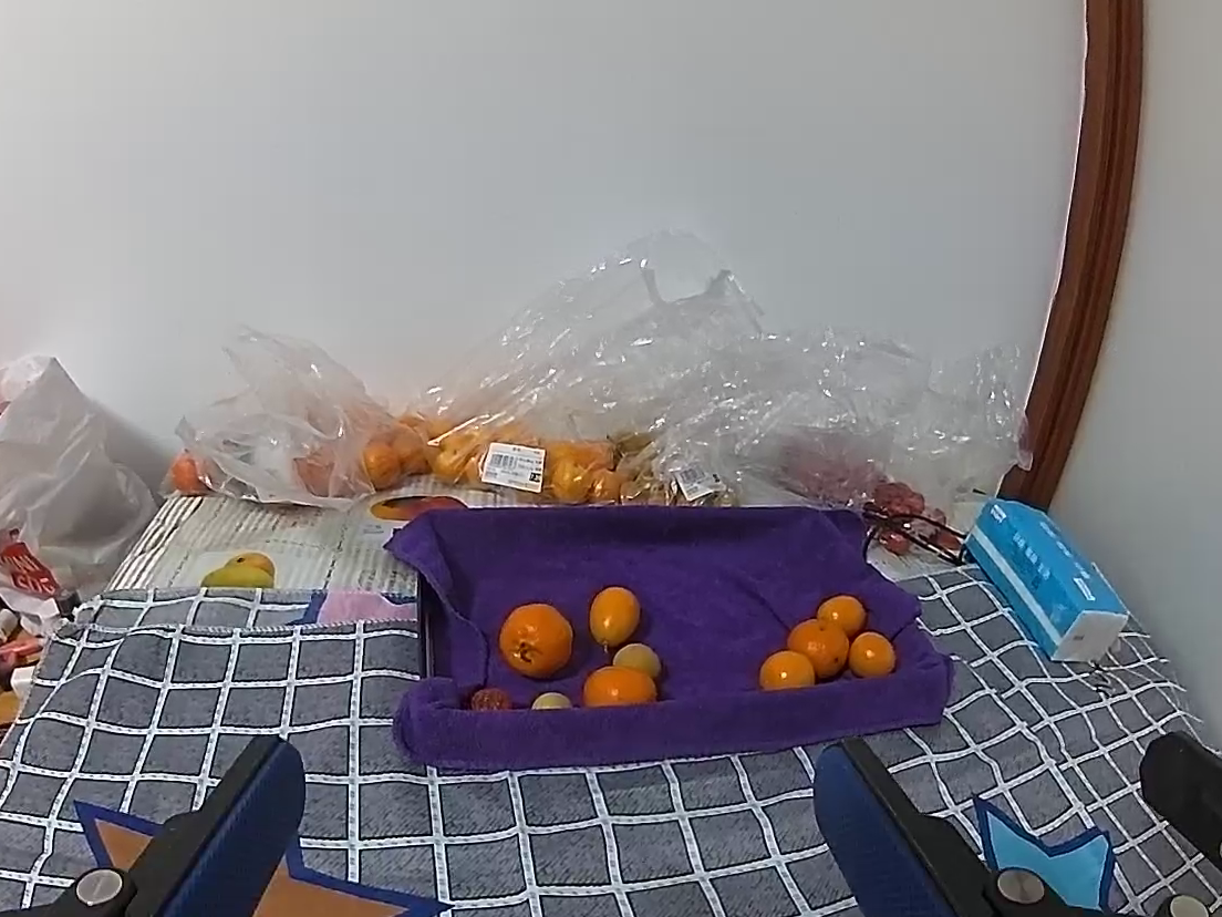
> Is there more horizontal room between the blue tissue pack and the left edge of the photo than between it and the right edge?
Yes
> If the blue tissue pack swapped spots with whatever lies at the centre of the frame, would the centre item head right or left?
Right
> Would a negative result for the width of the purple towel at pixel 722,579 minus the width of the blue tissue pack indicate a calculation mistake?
Yes
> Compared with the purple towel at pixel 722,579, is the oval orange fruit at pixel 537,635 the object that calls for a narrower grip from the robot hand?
Yes
